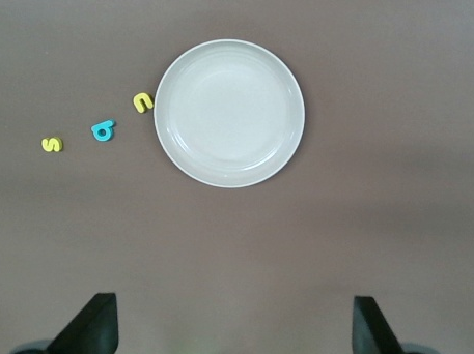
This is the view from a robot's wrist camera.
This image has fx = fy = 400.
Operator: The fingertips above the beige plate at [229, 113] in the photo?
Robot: no
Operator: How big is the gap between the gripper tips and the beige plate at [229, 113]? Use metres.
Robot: 0.407
